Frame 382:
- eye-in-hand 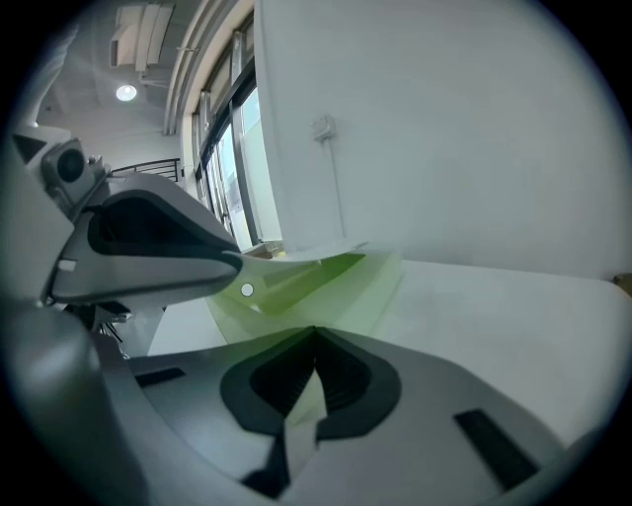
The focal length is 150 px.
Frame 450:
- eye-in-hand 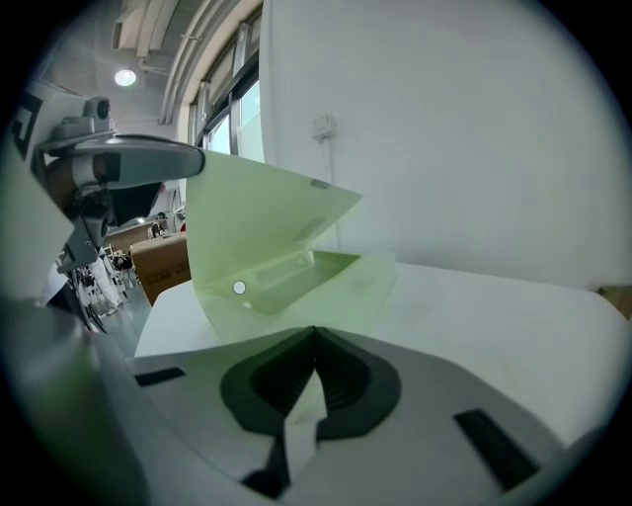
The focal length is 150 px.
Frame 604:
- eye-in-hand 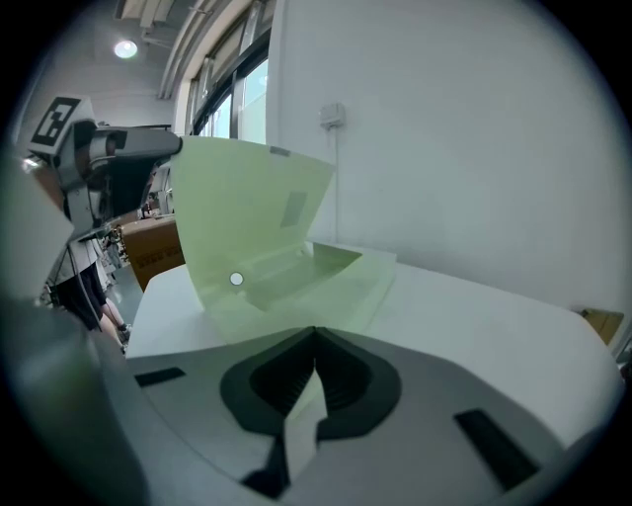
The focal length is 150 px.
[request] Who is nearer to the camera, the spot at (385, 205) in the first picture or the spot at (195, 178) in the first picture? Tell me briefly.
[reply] The spot at (385, 205) in the first picture is closer to the camera.
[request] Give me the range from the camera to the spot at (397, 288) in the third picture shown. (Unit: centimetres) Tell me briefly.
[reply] About 28.7 cm from the camera.
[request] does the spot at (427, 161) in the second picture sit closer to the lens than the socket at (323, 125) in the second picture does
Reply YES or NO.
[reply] YES.
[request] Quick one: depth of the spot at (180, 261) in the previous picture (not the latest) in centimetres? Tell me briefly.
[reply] It's about 64.9 cm away.
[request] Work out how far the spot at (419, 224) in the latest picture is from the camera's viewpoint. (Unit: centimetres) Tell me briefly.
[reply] It's 39.9 cm away.
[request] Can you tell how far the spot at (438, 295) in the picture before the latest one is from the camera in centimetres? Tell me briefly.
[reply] About 22.3 cm.
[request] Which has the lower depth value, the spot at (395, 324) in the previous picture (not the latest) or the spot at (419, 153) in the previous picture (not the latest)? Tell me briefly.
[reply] The nearer one is the spot at (395, 324) in the previous picture (not the latest).
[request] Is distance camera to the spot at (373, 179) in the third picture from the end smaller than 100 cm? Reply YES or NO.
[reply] YES.
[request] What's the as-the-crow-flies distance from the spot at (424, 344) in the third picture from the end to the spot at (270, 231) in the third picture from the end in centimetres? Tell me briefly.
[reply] They're about 159.2 cm apart.
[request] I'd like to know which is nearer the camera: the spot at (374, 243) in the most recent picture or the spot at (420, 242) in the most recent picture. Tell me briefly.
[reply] The spot at (420, 242) in the most recent picture is closer.
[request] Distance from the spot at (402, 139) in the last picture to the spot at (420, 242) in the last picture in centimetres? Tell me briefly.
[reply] It's about 32.4 cm.
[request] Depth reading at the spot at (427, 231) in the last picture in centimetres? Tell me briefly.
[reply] About 39.0 cm from the camera.
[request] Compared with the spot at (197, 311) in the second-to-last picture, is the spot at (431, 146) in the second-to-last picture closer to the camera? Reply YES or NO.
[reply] NO.
